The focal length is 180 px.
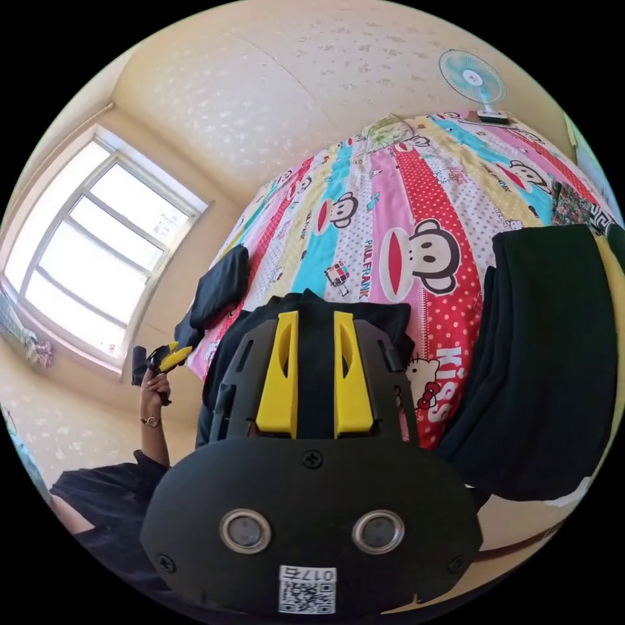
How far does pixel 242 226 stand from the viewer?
1482mm

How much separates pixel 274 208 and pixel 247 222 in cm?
41.2

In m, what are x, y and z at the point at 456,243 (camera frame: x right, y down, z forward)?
(0.359, -0.188, 0.349)

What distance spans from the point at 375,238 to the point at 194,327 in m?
0.99

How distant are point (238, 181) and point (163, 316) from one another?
1.93 meters

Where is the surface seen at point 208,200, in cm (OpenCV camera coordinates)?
(-140.7, -159.4, 192.0)

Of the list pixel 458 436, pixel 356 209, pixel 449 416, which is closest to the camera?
pixel 458 436

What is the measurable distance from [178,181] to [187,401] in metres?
2.76

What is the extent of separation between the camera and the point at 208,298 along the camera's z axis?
886 millimetres

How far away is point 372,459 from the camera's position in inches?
1.75

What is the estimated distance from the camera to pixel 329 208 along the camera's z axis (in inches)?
29.92

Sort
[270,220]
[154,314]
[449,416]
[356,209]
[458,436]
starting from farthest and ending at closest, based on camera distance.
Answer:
[154,314] > [270,220] > [356,209] > [449,416] > [458,436]

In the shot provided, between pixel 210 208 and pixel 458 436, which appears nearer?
pixel 458 436

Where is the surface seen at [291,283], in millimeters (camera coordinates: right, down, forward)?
(-78, -131, 666)

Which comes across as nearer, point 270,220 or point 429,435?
point 429,435

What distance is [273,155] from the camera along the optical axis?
4.967 ft

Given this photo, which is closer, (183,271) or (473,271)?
(473,271)

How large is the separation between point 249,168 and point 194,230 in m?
1.03

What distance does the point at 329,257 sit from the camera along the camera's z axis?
0.61 meters

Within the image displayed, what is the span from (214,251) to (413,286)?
237.2cm

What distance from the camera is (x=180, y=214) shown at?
1.81m

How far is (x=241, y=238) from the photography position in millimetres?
1307

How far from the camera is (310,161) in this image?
1355mm
